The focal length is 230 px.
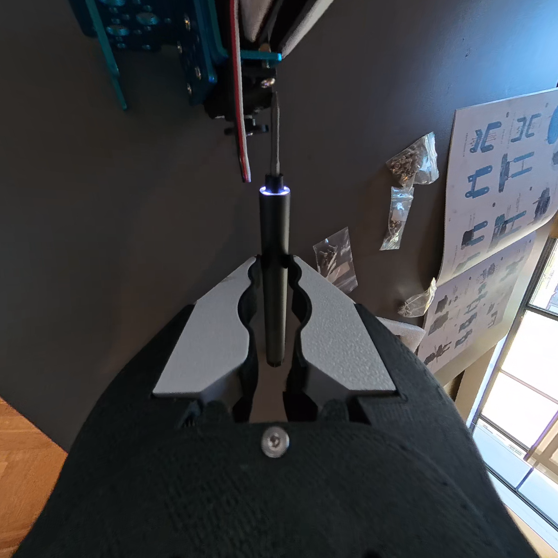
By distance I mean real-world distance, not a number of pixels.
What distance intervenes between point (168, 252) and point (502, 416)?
223.00 inches

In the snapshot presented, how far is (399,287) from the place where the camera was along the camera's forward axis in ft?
0.922

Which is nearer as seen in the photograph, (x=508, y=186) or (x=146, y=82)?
(x=146, y=82)

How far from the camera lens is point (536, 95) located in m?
0.266

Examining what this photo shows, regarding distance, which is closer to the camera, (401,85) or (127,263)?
(127,263)

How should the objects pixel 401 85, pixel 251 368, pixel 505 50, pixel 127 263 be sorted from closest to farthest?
pixel 251 368 → pixel 127 263 → pixel 401 85 → pixel 505 50

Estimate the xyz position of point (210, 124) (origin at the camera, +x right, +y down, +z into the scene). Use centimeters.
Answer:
(-3.8, -8.8, 13.2)

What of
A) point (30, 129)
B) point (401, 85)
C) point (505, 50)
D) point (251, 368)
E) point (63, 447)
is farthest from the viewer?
point (505, 50)

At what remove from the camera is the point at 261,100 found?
0.093m

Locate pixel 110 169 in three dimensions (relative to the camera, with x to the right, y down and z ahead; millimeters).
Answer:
(-86, -56, 119)

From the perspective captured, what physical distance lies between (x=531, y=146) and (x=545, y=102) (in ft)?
0.151

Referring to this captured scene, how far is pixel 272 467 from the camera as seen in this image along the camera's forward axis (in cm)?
4.6

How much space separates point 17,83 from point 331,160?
0.169 m

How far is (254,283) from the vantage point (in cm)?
12.6

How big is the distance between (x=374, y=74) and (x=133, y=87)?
0.518 feet

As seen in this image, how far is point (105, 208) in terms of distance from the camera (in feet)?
0.408

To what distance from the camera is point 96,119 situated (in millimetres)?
111

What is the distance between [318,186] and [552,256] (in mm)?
3989

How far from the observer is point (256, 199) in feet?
0.528

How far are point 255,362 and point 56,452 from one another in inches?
72.19

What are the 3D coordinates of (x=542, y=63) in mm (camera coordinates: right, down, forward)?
(283, -231, 251)

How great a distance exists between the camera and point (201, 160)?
137 millimetres

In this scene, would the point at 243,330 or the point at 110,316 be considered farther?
the point at 110,316
